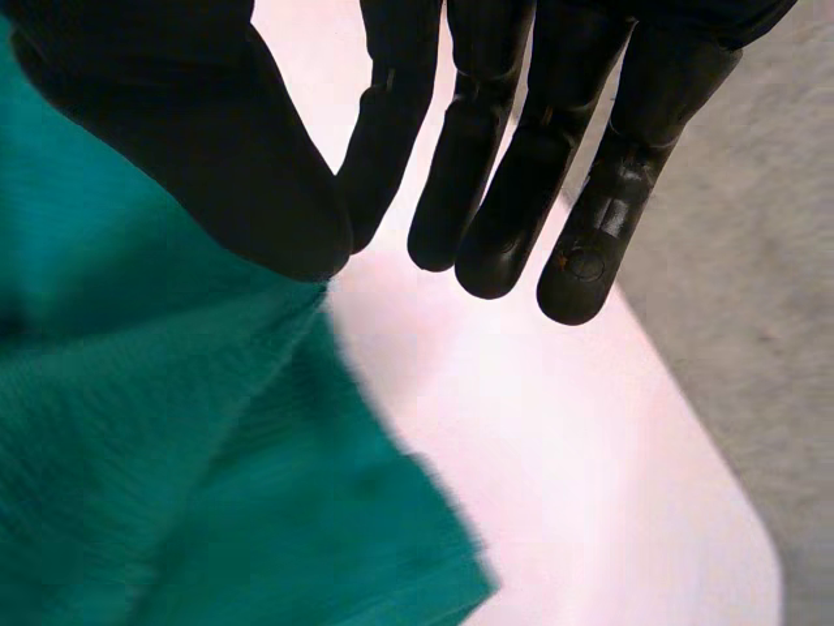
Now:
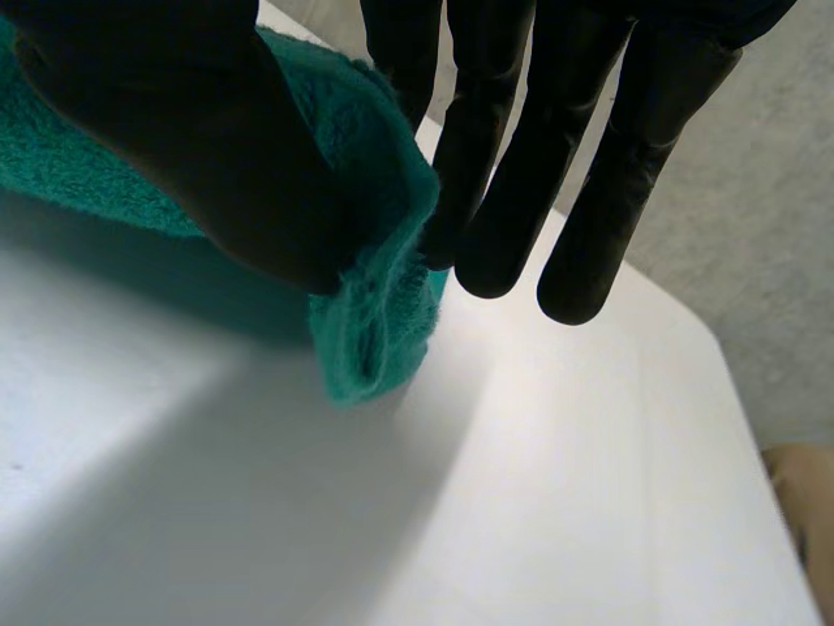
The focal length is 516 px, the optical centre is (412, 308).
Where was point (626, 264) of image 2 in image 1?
[734, 449]
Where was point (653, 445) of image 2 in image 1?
out of view
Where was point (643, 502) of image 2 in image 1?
out of view
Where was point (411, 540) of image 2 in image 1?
out of view
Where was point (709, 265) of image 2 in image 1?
[824, 492]
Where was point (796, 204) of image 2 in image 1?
out of view
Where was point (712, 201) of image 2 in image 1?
out of view
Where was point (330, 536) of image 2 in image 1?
out of view
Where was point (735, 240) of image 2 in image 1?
out of view
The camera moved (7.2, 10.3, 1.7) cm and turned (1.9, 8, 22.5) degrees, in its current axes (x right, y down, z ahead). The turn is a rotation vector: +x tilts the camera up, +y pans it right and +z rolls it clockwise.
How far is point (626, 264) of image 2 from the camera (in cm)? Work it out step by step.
Same point in image 1: (734, 449)
Lens distortion: small
With the camera's turn undone = (734, 449) rotated by (-1.9, -8, -22.5) degrees = (674, 344)
Shift in y = 344 - 264 = 80 px
Pixels from centre = 344 - 308 = 36 px
Depth = (focal length * move down - pixels from centre * move ahead) / shift = (516 * 10.3 - 36 * 1.7) / 80 = (5314.8 - 61.2) / 80 = 5253.6 / 80 = 65.7 cm
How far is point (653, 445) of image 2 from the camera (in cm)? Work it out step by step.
Same point in image 1: out of view, so can't triangulate
Depth ~ 34.1 cm
